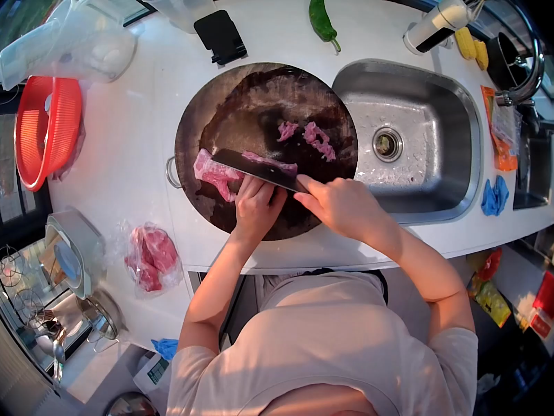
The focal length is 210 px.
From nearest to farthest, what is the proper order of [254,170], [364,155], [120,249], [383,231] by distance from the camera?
[383,231], [254,170], [120,249], [364,155]

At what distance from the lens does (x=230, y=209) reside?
39.7 centimetres

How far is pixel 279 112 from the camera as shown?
34.4 centimetres

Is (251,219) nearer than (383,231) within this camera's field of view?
No

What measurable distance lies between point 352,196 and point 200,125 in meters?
0.293

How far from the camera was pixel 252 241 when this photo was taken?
0.360 metres

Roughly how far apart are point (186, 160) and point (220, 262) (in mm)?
204

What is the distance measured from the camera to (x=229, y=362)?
204mm

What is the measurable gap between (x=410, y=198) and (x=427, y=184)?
0.272 feet

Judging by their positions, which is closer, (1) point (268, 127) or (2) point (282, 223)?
(1) point (268, 127)

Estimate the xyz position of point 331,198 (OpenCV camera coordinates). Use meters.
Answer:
(0.068, -0.012, 0.262)

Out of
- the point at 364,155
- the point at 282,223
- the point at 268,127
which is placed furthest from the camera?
the point at 364,155

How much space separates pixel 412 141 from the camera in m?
0.567

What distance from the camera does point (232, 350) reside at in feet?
0.726

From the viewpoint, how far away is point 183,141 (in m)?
0.368

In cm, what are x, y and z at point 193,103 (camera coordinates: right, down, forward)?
(-15.4, -19.7, 34.3)

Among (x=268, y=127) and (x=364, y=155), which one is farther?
(x=364, y=155)

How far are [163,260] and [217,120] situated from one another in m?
0.346

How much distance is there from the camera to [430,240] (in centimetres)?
44.1

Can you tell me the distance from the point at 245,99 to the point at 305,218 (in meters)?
0.245

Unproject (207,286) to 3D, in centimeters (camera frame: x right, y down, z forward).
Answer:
(-12.4, 14.2, 35.1)

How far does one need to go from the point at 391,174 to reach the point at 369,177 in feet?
0.272

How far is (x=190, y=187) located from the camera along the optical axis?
0.392 metres
